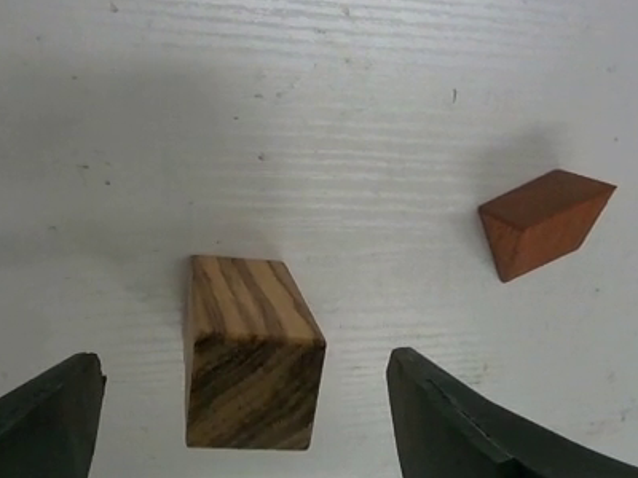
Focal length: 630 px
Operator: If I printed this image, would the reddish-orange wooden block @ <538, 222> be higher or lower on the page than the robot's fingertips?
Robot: higher
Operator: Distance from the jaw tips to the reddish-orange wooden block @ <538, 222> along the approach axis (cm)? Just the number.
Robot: 4.4
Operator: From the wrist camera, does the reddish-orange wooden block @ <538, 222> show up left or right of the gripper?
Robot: right
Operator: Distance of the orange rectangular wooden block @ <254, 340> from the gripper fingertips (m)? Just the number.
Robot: 0.012
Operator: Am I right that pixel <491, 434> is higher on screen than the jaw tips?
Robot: no
